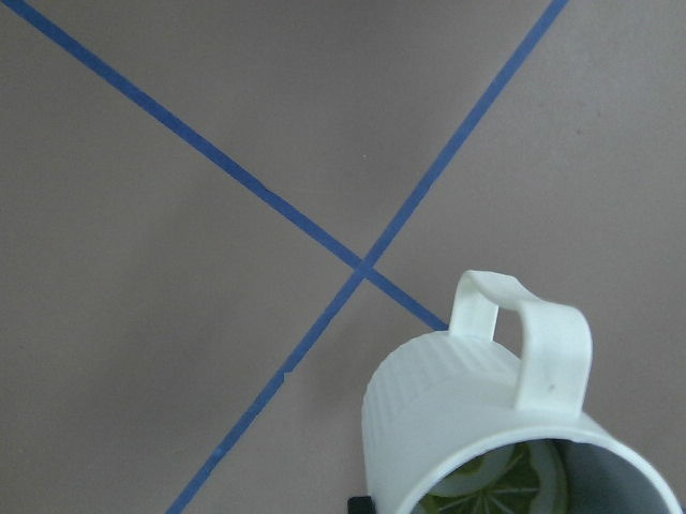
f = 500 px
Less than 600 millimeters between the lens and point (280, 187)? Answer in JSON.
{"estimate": true}
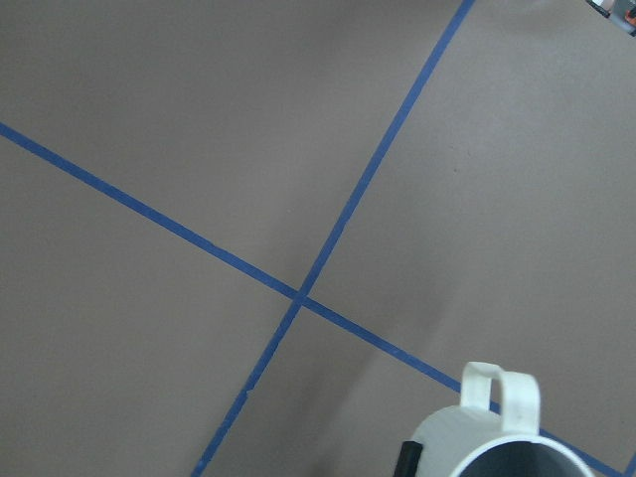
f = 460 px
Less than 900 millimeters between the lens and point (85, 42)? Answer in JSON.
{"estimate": true}
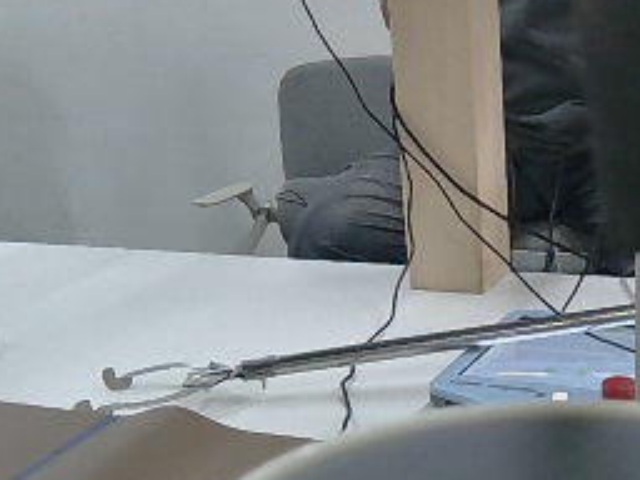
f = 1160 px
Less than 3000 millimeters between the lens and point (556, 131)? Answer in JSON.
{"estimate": true}
